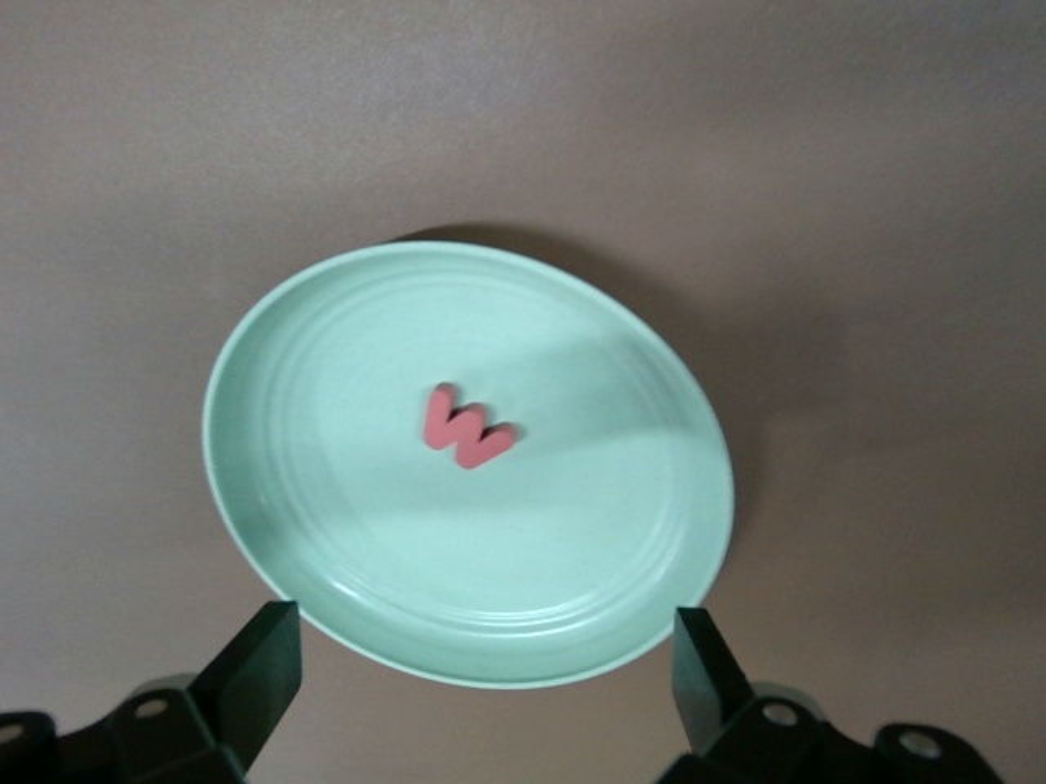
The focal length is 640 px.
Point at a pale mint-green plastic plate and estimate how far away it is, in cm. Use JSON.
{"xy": [540, 567], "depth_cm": 27.4}
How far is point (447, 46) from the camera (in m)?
0.191
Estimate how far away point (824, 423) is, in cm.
22.9
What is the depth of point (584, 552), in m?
0.266
